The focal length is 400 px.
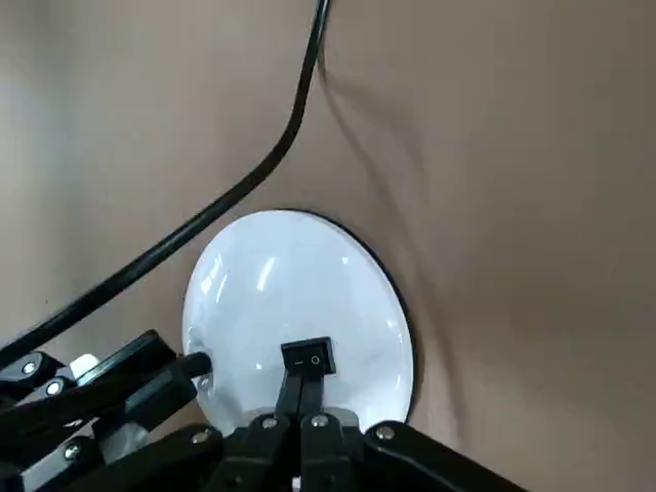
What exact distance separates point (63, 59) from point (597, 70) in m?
0.372

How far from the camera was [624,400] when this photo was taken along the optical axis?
0.133 m

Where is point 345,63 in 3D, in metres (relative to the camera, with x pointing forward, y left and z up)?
(0.183, -0.008, 0.086)

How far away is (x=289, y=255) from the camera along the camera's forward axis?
0.191 metres

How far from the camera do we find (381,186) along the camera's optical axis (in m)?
0.177

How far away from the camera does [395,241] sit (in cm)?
17.5

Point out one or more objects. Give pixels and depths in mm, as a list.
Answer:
- black switch [306, 359]: 179 mm

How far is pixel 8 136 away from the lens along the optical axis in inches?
15.02

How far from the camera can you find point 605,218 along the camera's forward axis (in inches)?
5.26

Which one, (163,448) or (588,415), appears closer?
(163,448)

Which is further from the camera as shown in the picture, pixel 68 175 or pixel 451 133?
pixel 68 175

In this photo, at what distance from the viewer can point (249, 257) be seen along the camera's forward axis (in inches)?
8.04

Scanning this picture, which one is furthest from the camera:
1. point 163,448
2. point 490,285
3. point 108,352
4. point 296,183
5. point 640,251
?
point 108,352

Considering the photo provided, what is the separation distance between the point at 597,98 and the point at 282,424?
146mm

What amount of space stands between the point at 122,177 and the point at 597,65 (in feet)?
0.926

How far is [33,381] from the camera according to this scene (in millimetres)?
171

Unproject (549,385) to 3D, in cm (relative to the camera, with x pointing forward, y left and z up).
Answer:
(14.5, -8.1, -5.1)

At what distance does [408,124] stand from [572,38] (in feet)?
0.208
